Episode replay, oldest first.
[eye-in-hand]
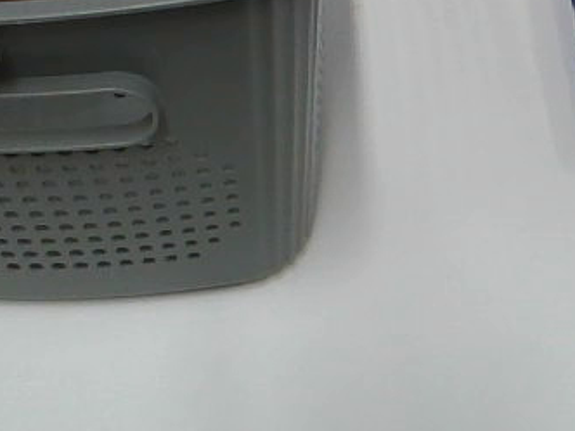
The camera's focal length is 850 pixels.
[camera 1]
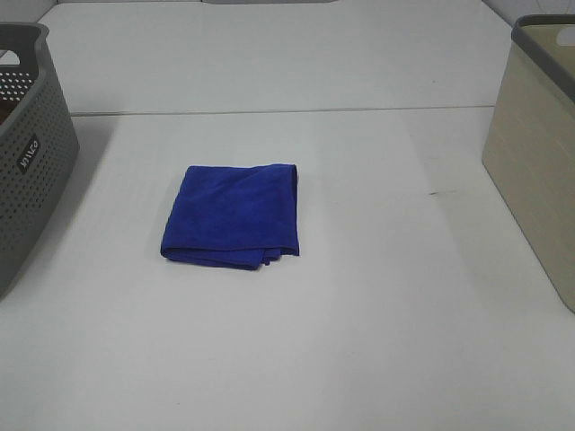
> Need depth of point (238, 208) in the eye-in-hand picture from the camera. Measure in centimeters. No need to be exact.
36
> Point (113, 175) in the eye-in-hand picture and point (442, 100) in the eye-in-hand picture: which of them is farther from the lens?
point (442, 100) in the eye-in-hand picture
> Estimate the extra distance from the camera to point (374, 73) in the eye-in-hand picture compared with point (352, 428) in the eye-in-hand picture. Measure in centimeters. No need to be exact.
13
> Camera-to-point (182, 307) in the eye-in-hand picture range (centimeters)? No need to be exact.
42
